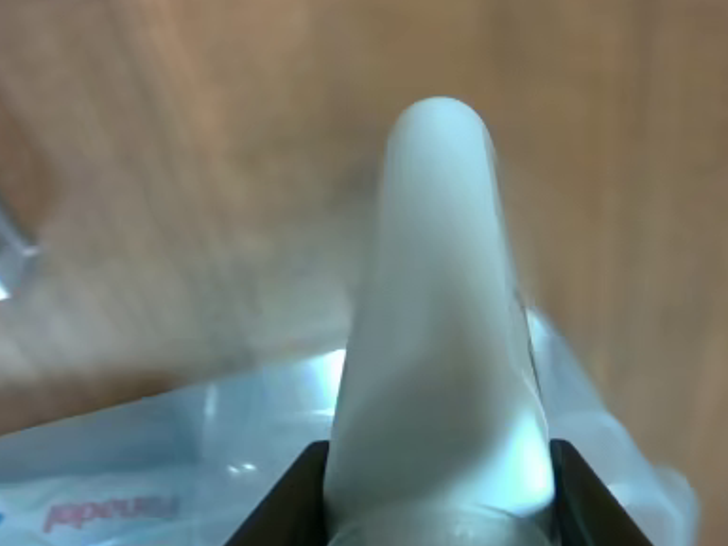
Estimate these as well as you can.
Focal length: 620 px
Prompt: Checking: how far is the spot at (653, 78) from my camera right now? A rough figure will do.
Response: 20 centimetres

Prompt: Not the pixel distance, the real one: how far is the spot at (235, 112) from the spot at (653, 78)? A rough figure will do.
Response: 14 centimetres

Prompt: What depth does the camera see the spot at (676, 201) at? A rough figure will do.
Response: 23 centimetres

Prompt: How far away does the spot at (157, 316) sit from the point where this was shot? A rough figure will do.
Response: 24 centimetres

